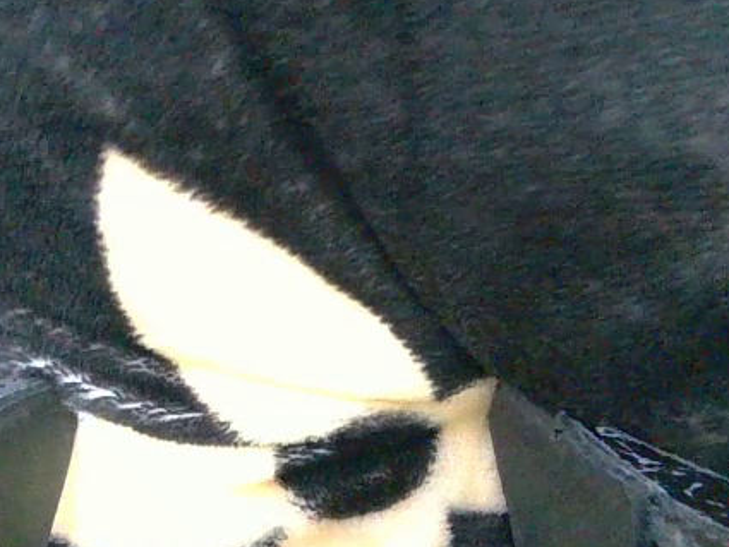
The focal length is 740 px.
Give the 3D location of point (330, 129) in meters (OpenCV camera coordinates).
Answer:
(-0.005, -0.022, 0.112)

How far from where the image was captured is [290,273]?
4.76 inches

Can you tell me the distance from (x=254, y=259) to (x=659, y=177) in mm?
63

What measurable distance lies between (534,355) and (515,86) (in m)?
0.046

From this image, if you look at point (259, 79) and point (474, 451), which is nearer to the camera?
point (259, 79)

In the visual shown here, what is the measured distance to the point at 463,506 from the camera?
13.6cm

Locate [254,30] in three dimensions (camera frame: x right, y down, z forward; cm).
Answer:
(-1.6, -3.5, 10.5)

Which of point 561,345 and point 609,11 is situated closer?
point 609,11

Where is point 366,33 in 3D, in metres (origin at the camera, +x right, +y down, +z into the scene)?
(0.000, -0.034, 0.107)

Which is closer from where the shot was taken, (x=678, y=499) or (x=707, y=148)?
(x=678, y=499)

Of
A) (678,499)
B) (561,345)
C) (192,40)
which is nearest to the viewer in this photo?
(678,499)

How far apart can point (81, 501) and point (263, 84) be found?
86 millimetres

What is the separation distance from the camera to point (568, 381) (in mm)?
128

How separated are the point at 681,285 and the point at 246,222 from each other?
0.070 m

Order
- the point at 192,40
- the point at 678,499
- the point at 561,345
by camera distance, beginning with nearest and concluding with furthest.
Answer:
the point at 678,499 < the point at 192,40 < the point at 561,345

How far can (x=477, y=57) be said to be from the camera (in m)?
0.108

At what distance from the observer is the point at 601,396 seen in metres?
0.129

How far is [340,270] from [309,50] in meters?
0.035

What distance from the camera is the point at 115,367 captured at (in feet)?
0.418

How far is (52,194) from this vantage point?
0.116m

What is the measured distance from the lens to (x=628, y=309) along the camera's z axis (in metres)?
0.122

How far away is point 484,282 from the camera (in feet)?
0.401
